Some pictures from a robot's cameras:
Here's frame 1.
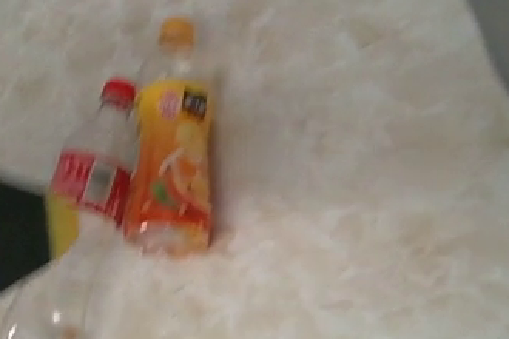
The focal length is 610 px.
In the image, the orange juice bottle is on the left.
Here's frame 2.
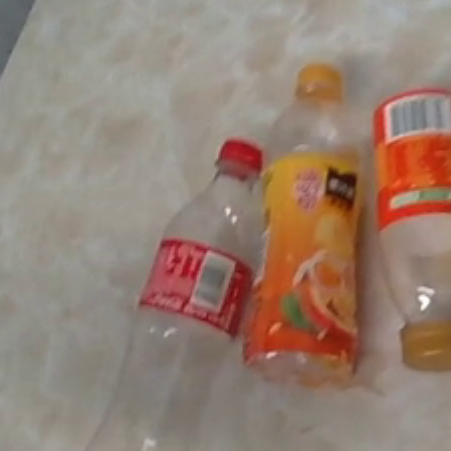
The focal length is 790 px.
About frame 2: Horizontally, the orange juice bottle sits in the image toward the right.
